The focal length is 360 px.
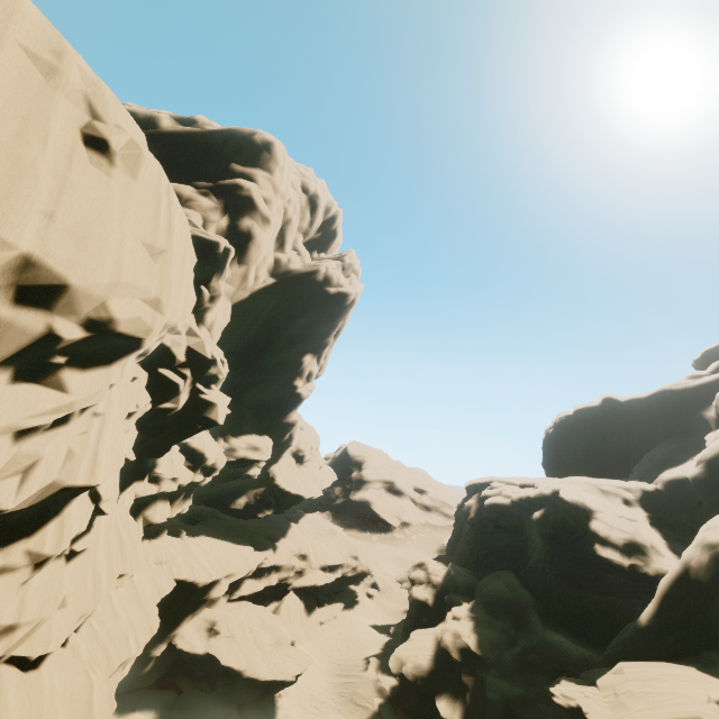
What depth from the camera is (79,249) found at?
7020mm

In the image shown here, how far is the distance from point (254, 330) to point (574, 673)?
3471 centimetres

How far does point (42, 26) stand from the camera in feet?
27.6

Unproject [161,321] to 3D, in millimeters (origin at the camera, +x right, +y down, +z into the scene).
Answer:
(-5175, -982, 9383)

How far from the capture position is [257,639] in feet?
90.0

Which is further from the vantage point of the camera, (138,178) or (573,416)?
(573,416)

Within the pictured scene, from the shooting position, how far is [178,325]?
50.6 ft

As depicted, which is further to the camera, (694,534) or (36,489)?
(694,534)

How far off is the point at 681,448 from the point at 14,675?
166 feet

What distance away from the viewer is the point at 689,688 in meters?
17.1

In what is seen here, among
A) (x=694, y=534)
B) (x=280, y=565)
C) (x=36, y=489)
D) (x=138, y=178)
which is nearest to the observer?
(x=36, y=489)

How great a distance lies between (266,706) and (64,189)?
3377 centimetres

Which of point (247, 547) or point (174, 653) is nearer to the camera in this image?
point (174, 653)

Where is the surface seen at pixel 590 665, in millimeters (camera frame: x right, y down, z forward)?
(15523, 20584, 24172)

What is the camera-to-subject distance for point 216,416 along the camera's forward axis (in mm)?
18500

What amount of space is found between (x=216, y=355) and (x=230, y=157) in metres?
17.1

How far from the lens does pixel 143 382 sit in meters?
15.0

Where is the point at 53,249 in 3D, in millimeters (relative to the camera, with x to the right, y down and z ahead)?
(-5595, -2002, 6570)

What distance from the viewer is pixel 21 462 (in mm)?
7102

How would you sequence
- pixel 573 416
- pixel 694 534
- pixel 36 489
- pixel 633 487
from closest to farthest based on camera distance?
1. pixel 36 489
2. pixel 694 534
3. pixel 633 487
4. pixel 573 416

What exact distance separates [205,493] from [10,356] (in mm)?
38127

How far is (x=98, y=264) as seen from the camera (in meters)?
7.24

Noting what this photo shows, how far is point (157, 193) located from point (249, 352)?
24.1 metres
